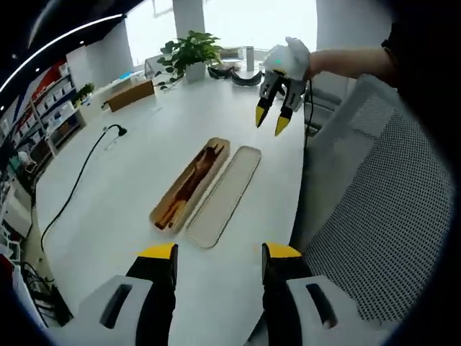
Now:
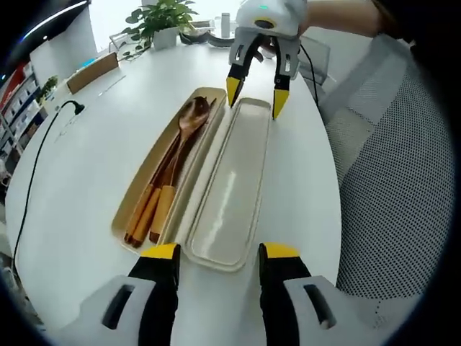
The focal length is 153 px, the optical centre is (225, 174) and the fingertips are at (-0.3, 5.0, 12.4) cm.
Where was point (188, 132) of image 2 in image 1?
[199, 171]
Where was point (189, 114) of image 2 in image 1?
[202, 160]
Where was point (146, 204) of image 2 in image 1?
[170, 208]
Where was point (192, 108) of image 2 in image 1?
[204, 156]
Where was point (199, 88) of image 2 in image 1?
[213, 136]
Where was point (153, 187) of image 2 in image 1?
[175, 200]
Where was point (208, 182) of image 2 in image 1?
[205, 201]
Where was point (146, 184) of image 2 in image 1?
[172, 197]
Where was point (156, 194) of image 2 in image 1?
[176, 204]
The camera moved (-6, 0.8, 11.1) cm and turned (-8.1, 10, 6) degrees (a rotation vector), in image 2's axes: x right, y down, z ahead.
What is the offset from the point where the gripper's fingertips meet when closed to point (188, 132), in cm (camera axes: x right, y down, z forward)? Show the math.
Match in image 1: (199, 171)
Lens distortion: small
Corrected for the turn = (199, 171) rotated by (8.1, -10, -6) degrees = (169, 153)
Disparity in y = 153 - 132 = 21 px
Pixels from centre = 153 - 174 = -21 px
Depth = (focal length * move down - pixels from centre * move ahead) / disparity = (153 * 0.8 - (-21) * 11.1) / 21 = (122.4 - (-233.1)) / 21 = 355.5 / 21 = 16.9 cm
Right of the camera ≈ -4.3 cm
Down from the camera ≈ -4.8 cm
From the fingertips = (right, down, depth) - fingertips = (-4.3, -4.8, 16.9) - (-0.3, 5.0, 12.4) = (-4.0, -9.8, 4.5) cm
Between the fingers? no
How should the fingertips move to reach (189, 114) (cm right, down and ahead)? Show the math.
Match in image 1: (202, 160)
Lens distortion: too large to triangulate
Depth by eye ≈ 17.5 cm
Right of the camera ≈ -4.4 cm
Down from the camera ≈ -7.3 cm
From the fingertips = (right, down, depth) - fingertips = (-4.4, -7.3, 17.5) - (-0.3, 5.0, 12.4) = (-4.1, -12.3, 5.1) cm
Between the fingers? no
